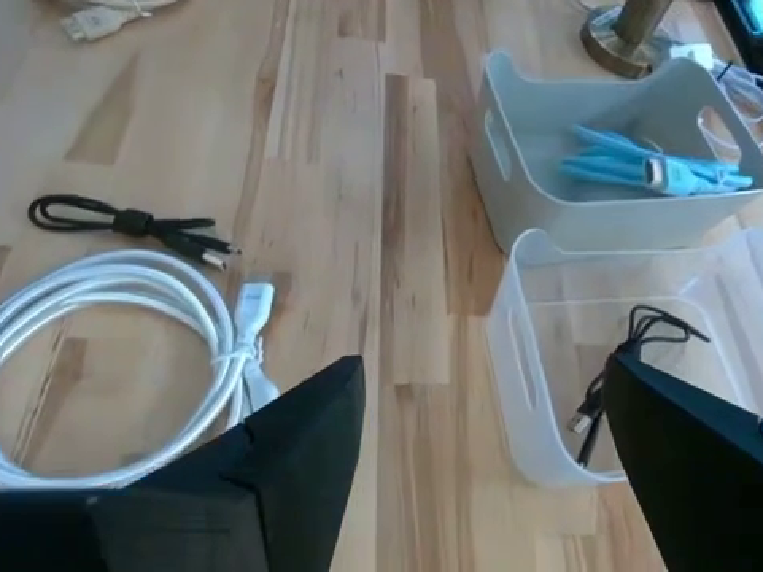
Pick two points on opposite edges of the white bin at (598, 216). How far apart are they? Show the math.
Physical span ≈ 21.2 cm
Edges: (471, 152), (762, 152)
Apparent span = 762 - 471 = 291 px
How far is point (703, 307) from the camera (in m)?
0.395
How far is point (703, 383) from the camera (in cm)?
36.1
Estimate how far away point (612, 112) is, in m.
0.443
